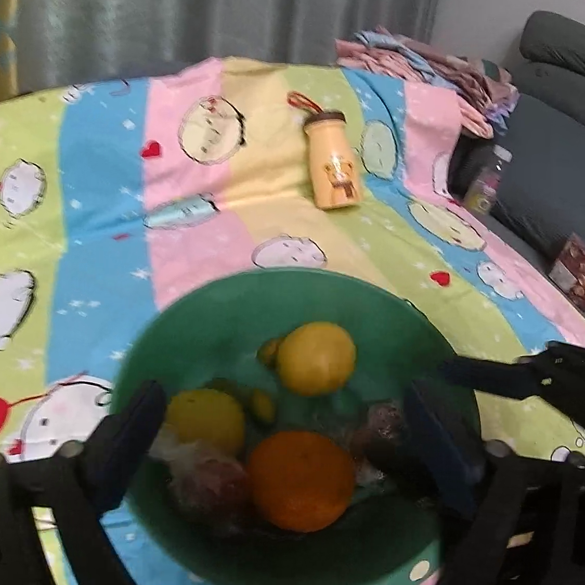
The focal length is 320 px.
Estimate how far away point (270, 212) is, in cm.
42.8
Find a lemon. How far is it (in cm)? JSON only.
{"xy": [317, 358], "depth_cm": 21.7}
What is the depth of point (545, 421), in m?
0.225
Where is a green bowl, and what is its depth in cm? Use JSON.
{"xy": [369, 557], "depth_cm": 11.6}
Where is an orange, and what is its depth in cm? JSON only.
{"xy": [302, 479], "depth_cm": 14.7}
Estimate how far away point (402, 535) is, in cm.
12.3
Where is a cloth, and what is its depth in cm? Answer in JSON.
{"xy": [51, 221], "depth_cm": 33.6}
